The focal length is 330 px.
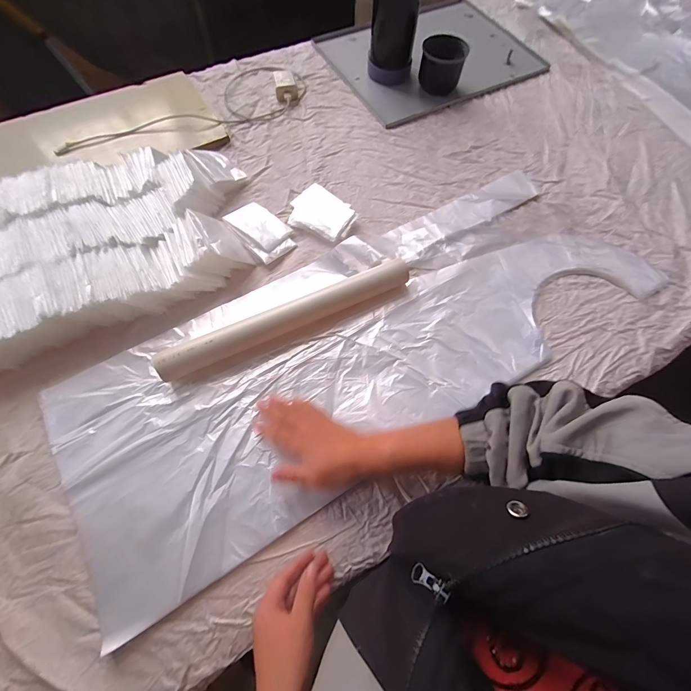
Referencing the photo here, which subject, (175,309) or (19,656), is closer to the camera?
(19,656)

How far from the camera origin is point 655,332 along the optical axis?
484mm

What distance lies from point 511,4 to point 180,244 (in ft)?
3.343

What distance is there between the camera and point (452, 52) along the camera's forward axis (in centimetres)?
64.4

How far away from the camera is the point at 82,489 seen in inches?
14.89

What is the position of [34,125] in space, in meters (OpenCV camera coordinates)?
(-0.597, -0.421, 0.631)

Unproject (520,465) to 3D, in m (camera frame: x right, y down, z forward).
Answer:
(0.162, 0.110, 0.304)

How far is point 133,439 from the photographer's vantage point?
40.5cm

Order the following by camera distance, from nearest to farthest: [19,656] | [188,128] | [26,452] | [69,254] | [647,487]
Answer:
1. [647,487]
2. [19,656]
3. [26,452]
4. [69,254]
5. [188,128]

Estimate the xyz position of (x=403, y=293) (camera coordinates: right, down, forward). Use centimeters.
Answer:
(8.7, -7.8, 49.4)

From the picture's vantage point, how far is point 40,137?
625 mm

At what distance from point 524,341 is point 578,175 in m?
0.368

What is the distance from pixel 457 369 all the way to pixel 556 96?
664mm

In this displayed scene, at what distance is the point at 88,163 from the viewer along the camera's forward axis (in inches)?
20.30

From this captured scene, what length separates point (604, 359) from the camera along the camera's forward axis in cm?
46.7

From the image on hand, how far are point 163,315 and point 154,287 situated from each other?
0.052 metres

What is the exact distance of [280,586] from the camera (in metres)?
0.334

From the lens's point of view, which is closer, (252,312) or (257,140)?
(252,312)

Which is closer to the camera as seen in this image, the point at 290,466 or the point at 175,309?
the point at 290,466

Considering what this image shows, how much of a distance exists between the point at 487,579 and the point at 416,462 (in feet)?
0.577

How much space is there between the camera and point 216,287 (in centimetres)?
49.8

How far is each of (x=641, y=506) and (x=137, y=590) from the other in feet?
1.455

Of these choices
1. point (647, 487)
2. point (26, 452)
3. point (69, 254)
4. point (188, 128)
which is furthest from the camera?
point (188, 128)
